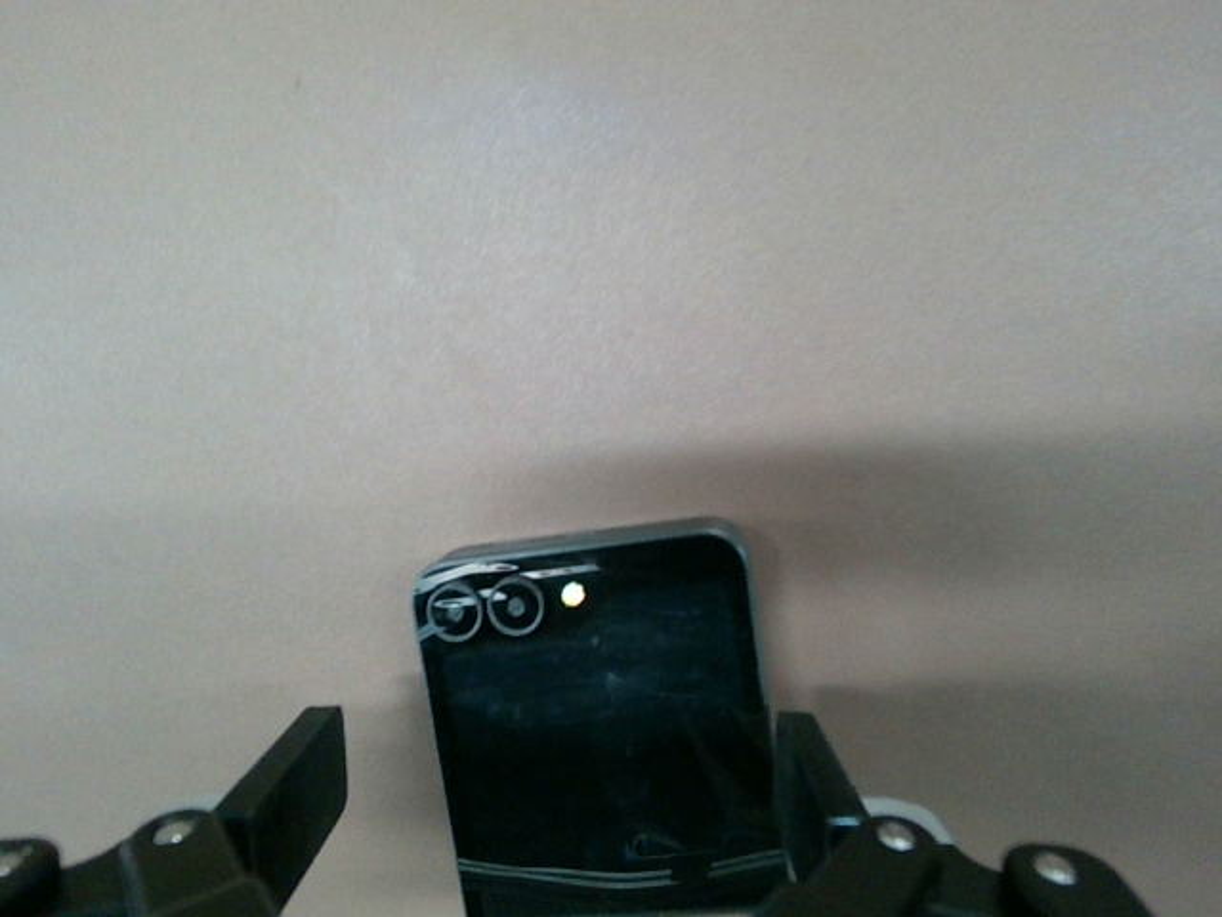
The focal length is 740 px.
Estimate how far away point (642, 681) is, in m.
0.15
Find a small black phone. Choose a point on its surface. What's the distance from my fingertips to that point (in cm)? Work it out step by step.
Where the fingertips would meet: pixel (567, 730), depth ≈ 16.4 cm
Small black phone: pixel (592, 658), depth ≈ 15.1 cm
Forward = object depth - fingertip depth = 15.1 - 16.4 = -1.3 cm
Right of the fingertips ≈ 0.6 cm
Down from the fingertips ≈ -1.9 cm
Distance = √(forward² + right² + down²) = √((-1.3)² + 0.6² + (-1.9)²) = 2.4 cm
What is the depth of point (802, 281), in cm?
15.5
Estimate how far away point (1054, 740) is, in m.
0.16
